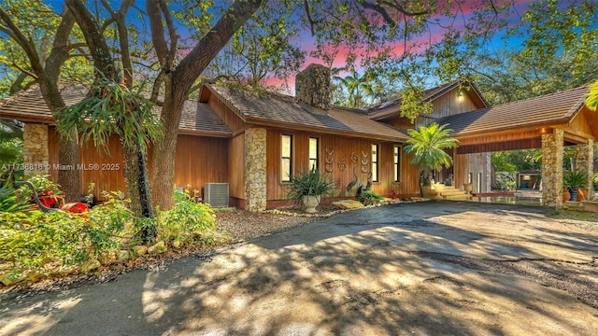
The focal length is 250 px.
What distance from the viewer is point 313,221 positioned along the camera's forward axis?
6.54 meters

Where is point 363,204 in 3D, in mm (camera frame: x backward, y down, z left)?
(-9281, 1373, -2382)

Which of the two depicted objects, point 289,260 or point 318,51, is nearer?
point 289,260

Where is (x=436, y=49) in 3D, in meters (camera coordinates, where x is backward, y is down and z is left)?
(-6.66, -3.18, -3.68)

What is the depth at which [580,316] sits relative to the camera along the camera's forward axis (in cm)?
209

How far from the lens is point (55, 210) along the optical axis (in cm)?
375

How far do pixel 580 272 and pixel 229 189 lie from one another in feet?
29.2

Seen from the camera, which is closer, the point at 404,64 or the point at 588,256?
the point at 588,256

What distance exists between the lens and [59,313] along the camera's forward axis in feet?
7.54

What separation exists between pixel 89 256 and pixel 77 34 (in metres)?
10.3

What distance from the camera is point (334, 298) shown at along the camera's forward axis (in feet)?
8.06

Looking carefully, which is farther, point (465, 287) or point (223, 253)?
point (223, 253)

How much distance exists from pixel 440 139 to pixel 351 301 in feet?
34.8

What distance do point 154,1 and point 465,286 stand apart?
25.8ft

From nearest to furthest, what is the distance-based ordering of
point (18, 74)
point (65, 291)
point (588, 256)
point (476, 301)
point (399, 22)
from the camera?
point (476, 301)
point (65, 291)
point (588, 256)
point (399, 22)
point (18, 74)

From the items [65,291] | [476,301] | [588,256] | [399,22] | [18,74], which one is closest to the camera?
[476,301]

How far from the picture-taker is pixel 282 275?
3070mm

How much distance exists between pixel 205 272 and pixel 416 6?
7.64m

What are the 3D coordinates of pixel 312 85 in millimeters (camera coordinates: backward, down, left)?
(-11641, -3859, -632)

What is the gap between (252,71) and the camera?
839 cm

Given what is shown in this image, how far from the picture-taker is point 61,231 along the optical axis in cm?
303

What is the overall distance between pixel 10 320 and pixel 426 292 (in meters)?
3.84

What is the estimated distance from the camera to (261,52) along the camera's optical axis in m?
7.22
